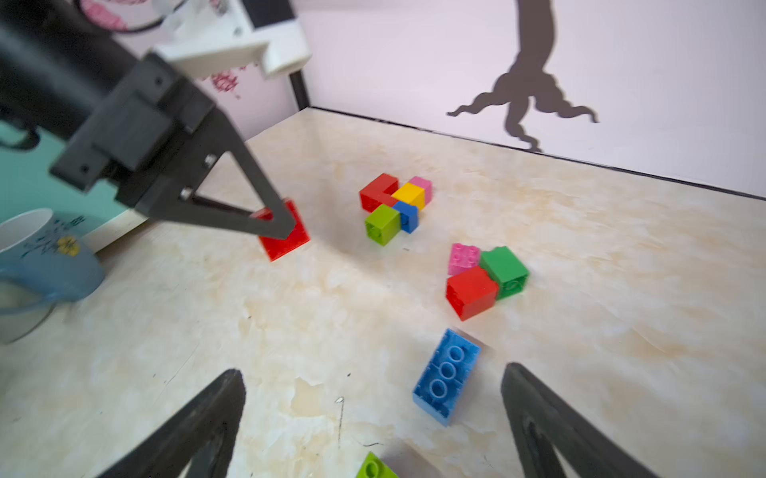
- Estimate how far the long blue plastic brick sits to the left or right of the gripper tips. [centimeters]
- Right by 6 centimetres
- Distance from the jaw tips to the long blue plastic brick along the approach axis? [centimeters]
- 9 centimetres
